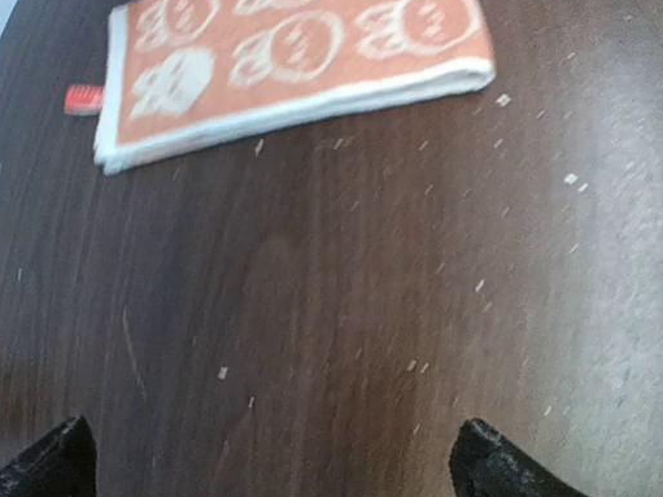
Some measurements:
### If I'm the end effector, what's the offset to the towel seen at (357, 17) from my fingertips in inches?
1.8 in to the right, 3.9 in up and 7.2 in forward to get there.

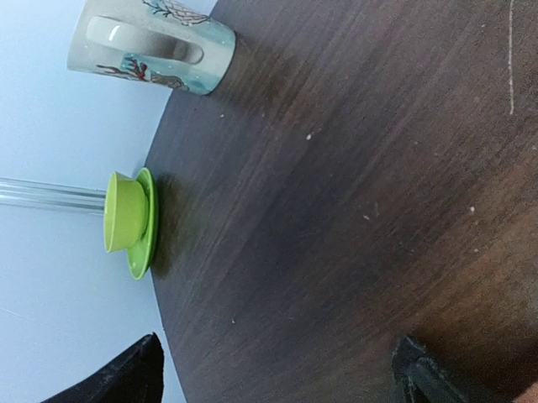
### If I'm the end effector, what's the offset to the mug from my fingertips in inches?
3.3 in to the left, 4.9 in up and 4.5 in forward to get there.

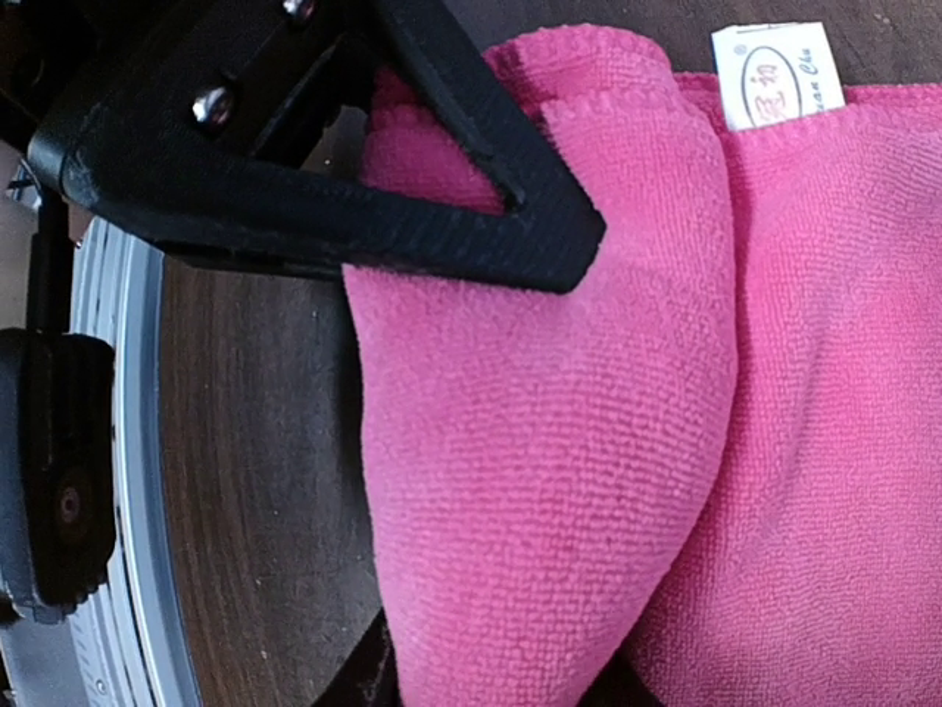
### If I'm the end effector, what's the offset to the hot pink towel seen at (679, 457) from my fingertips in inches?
1.1 in to the right, 1.8 in up and 0.2 in back to get there.

